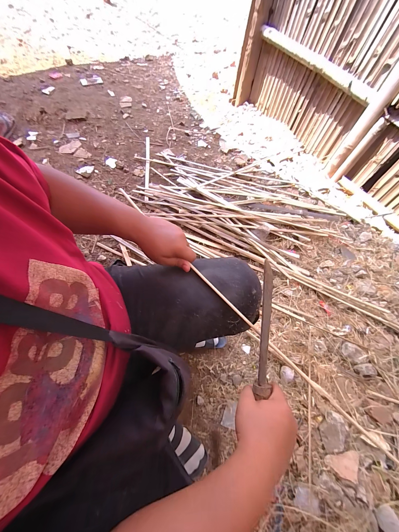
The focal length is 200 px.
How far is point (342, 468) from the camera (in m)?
0.57
